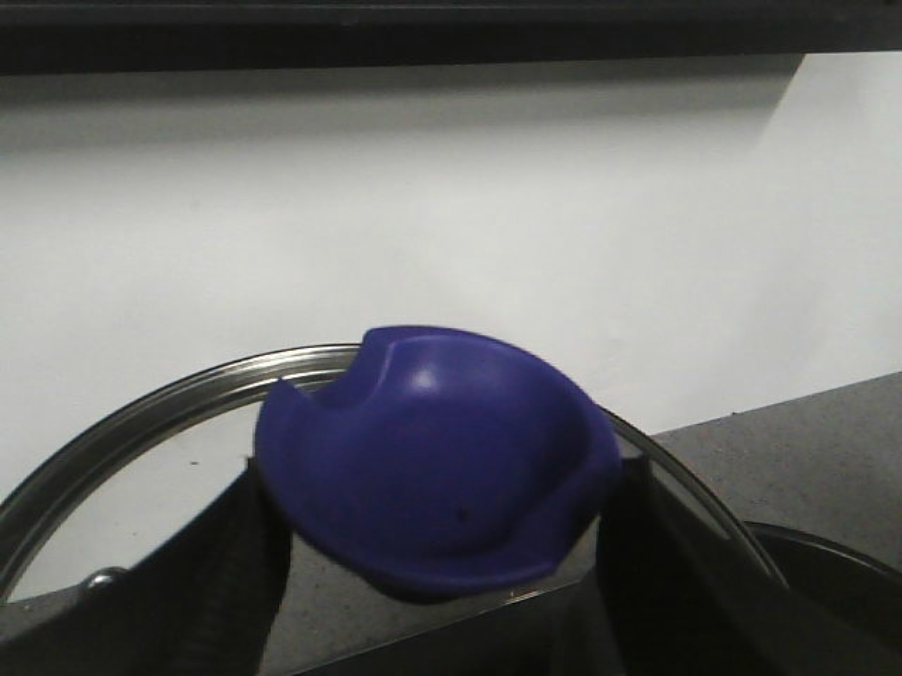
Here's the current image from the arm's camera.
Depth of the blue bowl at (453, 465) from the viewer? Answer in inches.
4.8 in
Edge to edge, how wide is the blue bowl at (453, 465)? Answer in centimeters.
5.1 cm
